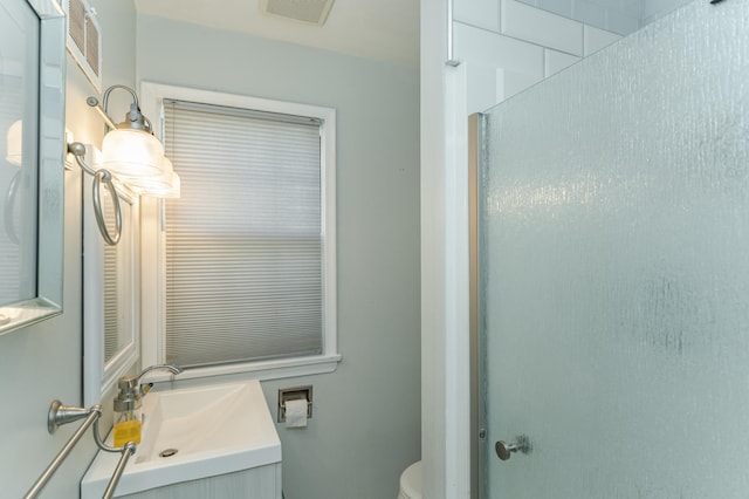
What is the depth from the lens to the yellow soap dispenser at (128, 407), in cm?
109.5
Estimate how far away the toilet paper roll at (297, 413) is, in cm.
169.5
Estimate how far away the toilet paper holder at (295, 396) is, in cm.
173.6
